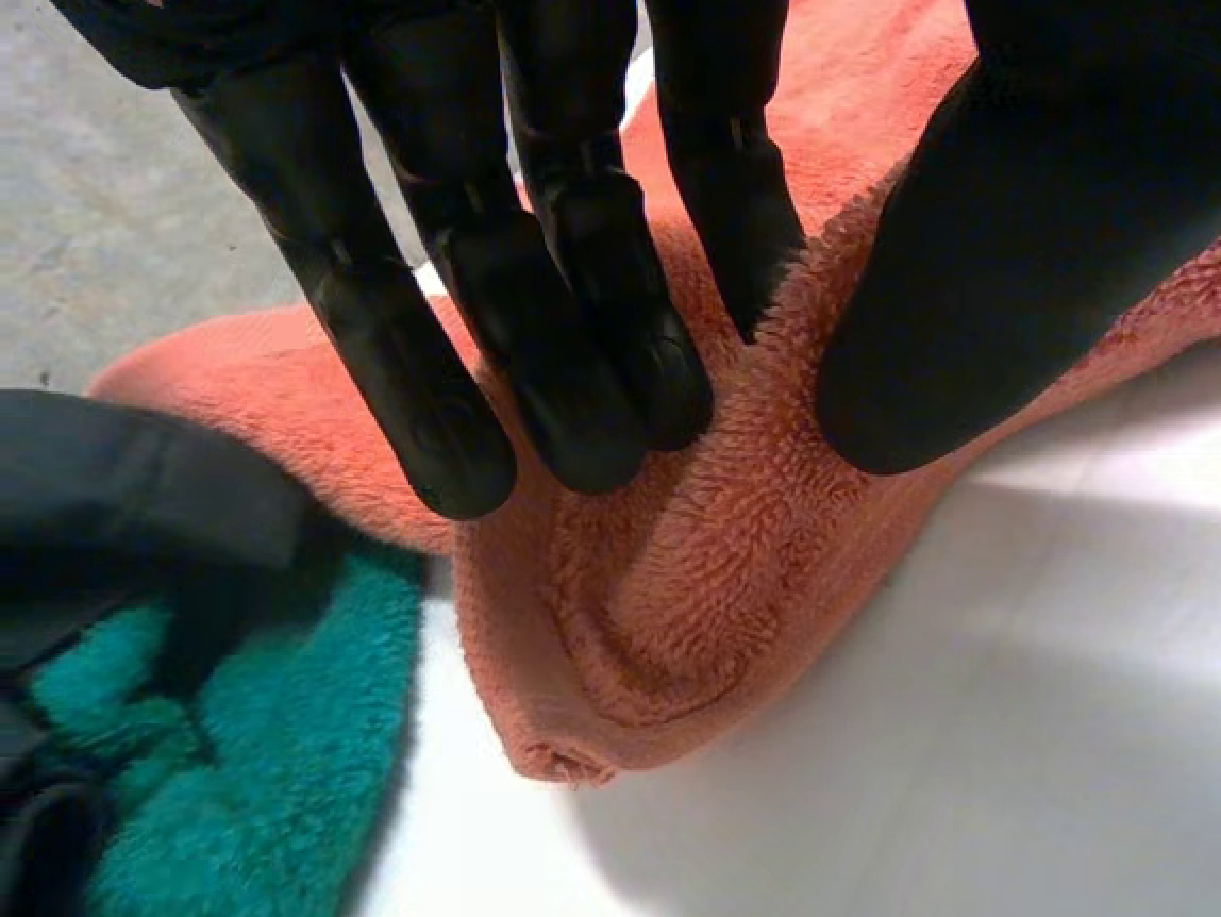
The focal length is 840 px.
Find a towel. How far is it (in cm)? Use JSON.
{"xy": [626, 675], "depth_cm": 12.3}
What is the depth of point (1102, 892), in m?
0.081
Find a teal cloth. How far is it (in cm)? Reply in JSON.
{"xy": [243, 749], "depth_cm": 17.4}
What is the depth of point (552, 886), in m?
0.122
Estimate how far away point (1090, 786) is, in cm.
8.9
